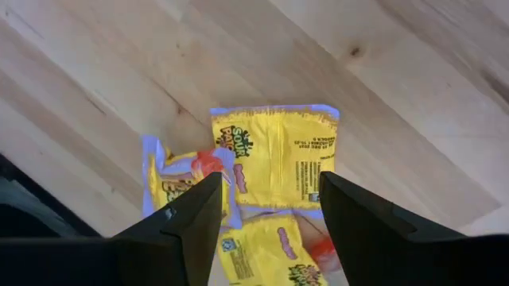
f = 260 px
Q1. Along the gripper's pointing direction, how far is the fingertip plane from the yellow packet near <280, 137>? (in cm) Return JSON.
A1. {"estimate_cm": 5.3}

